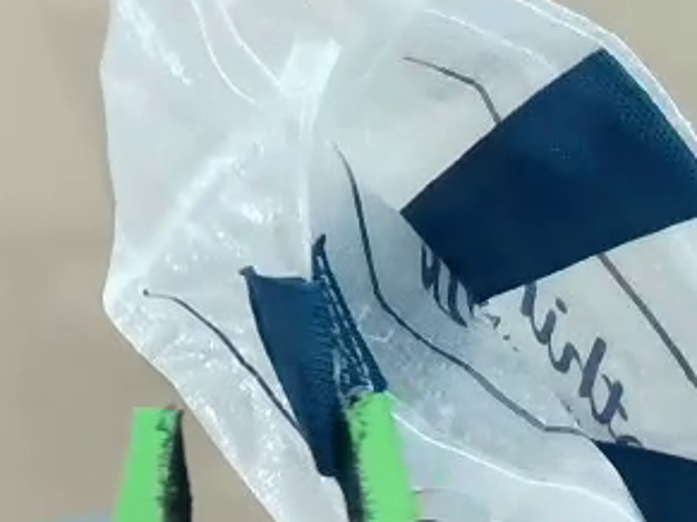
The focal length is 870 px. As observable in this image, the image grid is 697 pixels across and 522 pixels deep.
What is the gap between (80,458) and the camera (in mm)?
382

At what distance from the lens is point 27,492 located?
1.240ft

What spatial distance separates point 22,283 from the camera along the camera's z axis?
37.7 centimetres

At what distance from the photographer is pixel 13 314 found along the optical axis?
376 millimetres

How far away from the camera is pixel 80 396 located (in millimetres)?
381

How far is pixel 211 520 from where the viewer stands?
0.39 metres

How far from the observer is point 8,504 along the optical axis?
37.6 cm
